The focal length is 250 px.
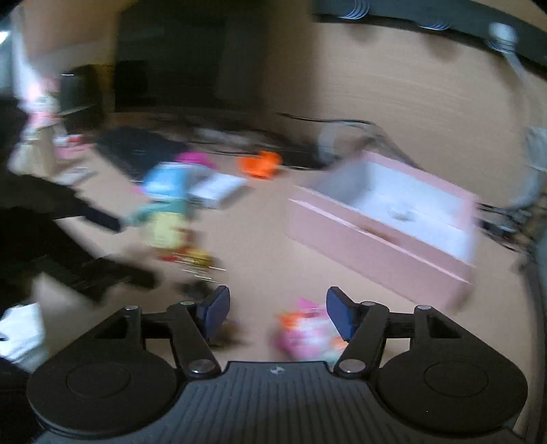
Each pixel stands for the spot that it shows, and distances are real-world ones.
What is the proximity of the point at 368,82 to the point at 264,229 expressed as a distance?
13.57 inches

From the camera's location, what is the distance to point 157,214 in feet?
0.93

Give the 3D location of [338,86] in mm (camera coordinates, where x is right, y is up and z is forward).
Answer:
(118, 289, 442)

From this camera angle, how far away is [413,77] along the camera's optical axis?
34.4cm

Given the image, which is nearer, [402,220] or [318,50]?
[402,220]

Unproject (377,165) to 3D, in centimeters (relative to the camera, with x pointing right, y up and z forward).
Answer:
(16.6, 11.1, 39.7)

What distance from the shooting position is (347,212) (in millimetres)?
251

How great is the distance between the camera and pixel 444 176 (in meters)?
0.39

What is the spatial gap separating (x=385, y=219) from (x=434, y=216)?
9.6cm

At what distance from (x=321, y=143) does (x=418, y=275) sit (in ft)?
1.26

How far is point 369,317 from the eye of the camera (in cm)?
8.5

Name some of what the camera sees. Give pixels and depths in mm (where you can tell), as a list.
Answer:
- pink cat toy (308, 336)
- pink box (386, 236): 232 mm

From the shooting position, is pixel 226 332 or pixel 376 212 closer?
pixel 226 332

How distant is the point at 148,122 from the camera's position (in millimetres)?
723

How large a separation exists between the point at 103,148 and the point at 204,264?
1.745 feet

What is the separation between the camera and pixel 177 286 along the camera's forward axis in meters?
0.24

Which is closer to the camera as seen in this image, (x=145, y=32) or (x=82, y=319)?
(x=82, y=319)

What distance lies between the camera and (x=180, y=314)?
3.35 inches
